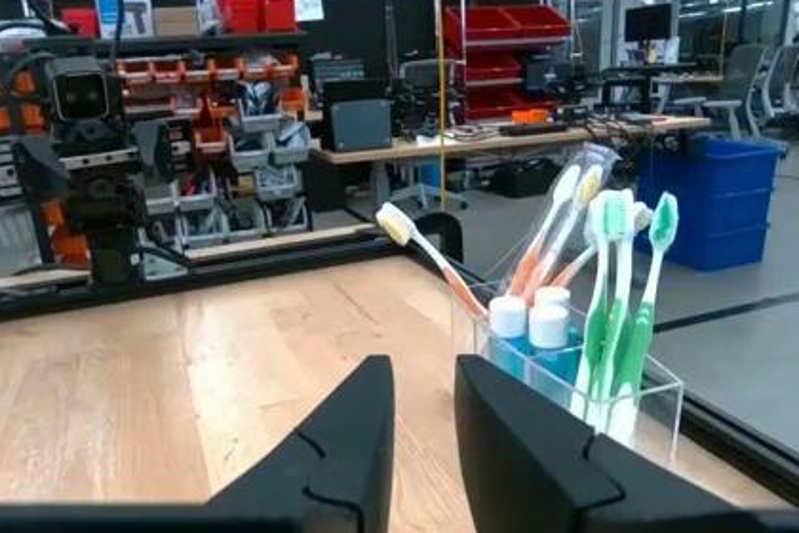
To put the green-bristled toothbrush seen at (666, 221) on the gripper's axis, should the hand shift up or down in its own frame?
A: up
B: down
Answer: B
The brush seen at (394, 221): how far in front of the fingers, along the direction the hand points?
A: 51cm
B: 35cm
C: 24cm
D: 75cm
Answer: B
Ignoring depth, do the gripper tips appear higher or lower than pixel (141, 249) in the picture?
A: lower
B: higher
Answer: A
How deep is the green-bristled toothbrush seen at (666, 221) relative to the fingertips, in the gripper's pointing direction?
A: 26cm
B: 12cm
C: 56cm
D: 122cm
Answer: A
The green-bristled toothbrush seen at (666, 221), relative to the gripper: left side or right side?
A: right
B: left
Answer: A
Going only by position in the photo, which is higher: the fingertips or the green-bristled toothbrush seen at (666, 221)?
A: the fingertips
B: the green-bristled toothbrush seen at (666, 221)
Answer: B
